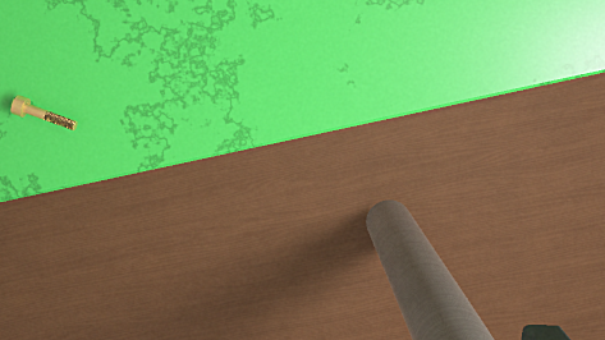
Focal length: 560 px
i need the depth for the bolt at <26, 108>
Approximately 30.3 cm.

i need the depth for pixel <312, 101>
Approximately 31.6 cm.

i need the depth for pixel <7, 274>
Approximately 114.0 cm.

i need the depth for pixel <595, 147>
Approximately 111.2 cm.

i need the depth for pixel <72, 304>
Approximately 116.3 cm.

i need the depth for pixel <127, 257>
Approximately 113.9 cm.

